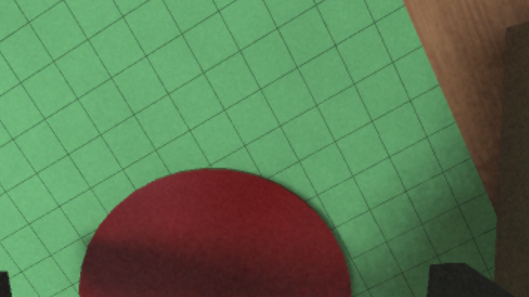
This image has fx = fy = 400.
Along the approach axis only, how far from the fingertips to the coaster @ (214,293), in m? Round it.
0.03 metres
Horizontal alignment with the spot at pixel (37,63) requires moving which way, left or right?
left
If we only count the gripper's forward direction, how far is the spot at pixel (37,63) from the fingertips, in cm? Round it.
4 centimetres
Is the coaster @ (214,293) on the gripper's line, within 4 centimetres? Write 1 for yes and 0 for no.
1
